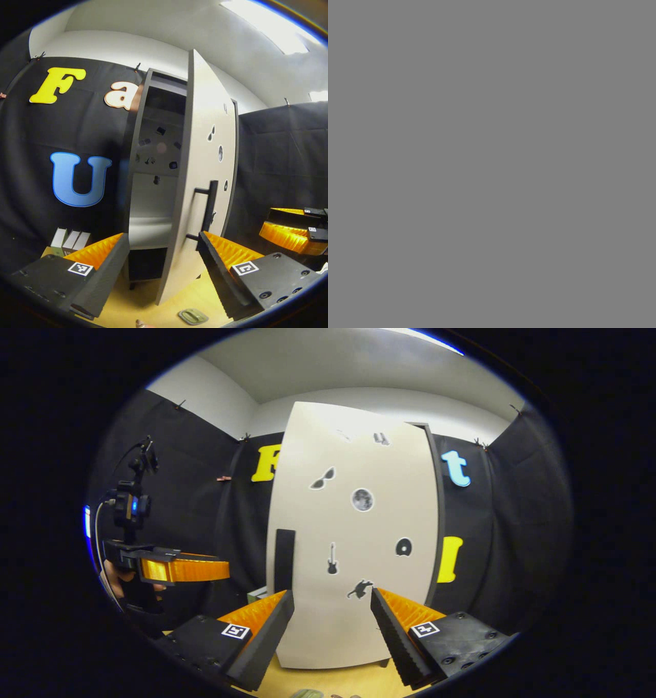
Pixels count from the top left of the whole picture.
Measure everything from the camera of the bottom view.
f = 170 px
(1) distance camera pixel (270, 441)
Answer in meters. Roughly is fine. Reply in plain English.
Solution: Along the camera's viewing axis, pixel (270, 441) is 0.98 meters out.
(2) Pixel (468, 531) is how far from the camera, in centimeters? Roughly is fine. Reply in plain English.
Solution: Pixel (468, 531) is at a depth of 68 centimeters.
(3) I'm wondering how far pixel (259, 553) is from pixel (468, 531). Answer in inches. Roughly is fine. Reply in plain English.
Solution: The estimated distance from pixel (259, 553) to pixel (468, 531) is 48 inches.
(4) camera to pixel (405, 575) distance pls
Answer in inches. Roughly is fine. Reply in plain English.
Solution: Looking through the camera, pixel (405, 575) is about 12 inches away.
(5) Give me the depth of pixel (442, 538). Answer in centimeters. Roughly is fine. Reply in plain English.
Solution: From the viewpoint of this photo, pixel (442, 538) is 30 centimeters away.
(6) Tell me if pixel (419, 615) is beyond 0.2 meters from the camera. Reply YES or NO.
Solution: NO
